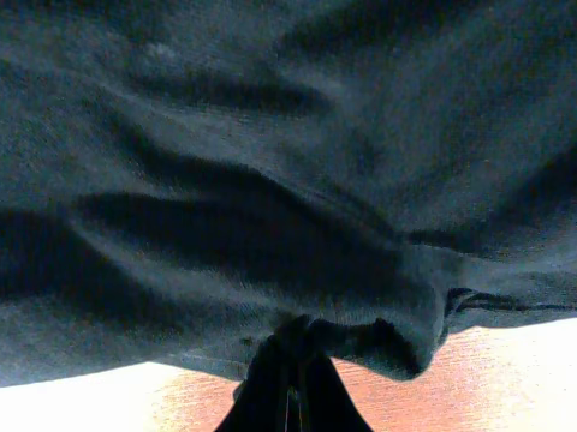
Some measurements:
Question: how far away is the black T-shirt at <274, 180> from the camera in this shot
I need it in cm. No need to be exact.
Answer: 9

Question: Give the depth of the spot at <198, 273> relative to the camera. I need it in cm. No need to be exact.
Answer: 9

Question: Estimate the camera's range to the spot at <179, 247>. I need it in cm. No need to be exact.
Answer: 9

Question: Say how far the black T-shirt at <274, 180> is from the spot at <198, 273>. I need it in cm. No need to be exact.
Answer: 3

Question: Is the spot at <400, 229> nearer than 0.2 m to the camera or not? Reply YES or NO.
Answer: YES

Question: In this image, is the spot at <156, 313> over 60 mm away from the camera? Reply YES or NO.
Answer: YES

